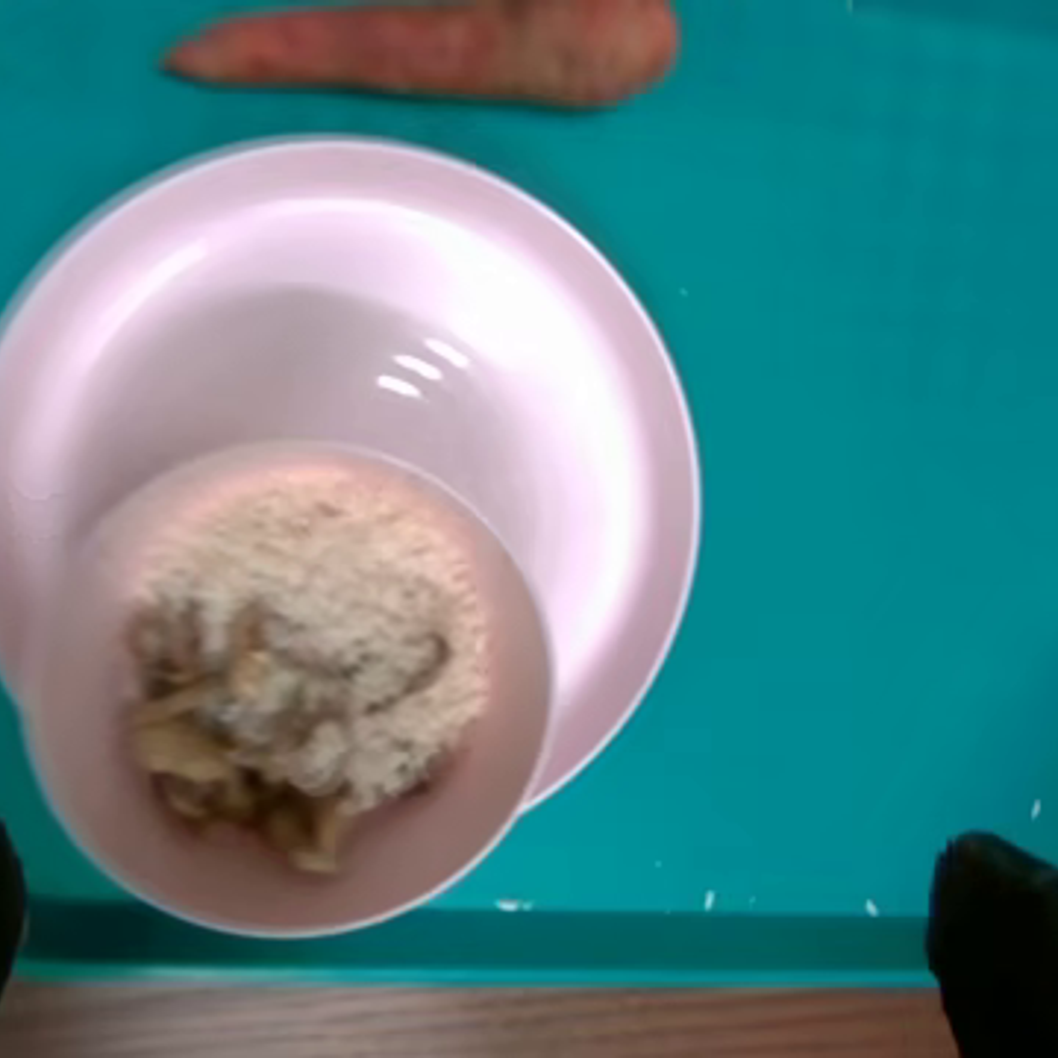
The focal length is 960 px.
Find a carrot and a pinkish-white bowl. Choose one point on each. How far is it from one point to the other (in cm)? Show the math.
Carrot: at (565, 54), depth ≈ 22.6 cm
Pinkish-white bowl: at (213, 877), depth ≈ 23.3 cm
Gap in the image plane ≈ 21.6 cm
Depth gap = 23.3 − 22.6 = 0.7 cm
Straight-line distance = √(gap in the image plane² + depth gap²) = √(21.6² + 0.7²) = 21.6 cm
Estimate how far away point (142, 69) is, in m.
0.23
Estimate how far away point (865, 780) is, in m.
0.30
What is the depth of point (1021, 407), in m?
0.29
